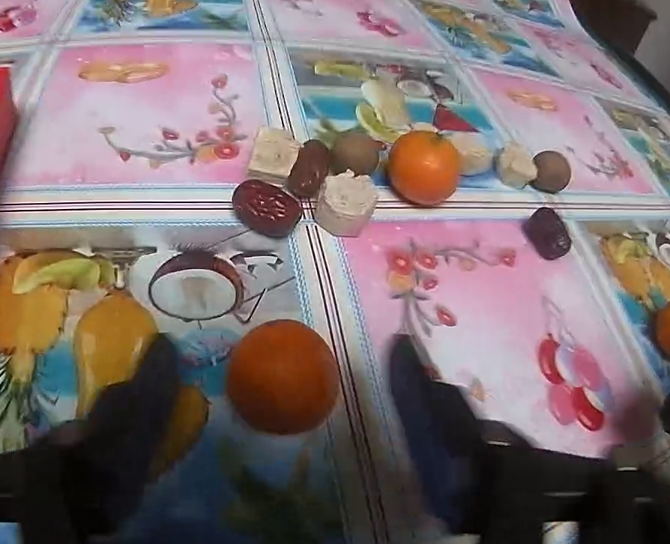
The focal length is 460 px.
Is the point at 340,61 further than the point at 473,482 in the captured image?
Yes

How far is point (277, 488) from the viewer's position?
0.12 m

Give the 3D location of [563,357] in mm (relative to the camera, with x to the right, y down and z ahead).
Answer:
(97, 38, 178)

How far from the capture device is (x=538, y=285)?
0.655 ft

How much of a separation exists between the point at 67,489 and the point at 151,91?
0.21m

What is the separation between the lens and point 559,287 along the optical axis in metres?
0.20

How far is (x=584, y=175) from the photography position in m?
0.27

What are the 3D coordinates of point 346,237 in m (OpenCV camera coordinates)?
(0.005, -0.014, 0.189)

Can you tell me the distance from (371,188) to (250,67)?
12.6cm

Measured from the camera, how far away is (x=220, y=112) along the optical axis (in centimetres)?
22.0

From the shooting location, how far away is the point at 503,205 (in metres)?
0.23

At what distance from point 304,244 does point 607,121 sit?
1.048ft

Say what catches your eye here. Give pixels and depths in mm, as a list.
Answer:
- orange [282, 378]: 119 mm

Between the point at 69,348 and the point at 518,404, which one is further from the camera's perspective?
the point at 518,404

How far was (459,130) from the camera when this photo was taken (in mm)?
260

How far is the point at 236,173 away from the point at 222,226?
0.106 ft

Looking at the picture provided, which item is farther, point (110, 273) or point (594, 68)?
point (594, 68)

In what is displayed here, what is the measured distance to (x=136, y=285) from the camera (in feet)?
0.50
